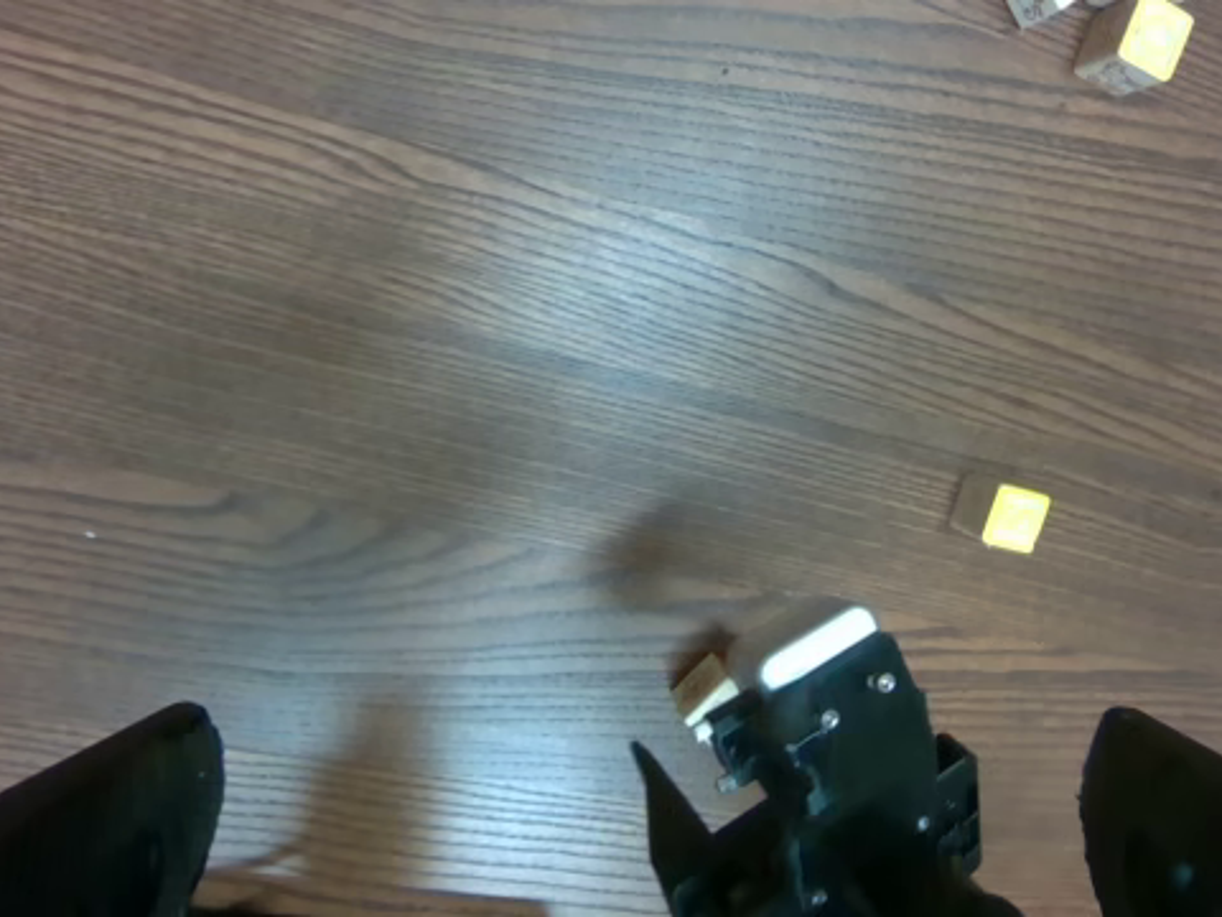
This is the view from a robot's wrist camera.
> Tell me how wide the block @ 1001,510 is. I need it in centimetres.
4.1cm
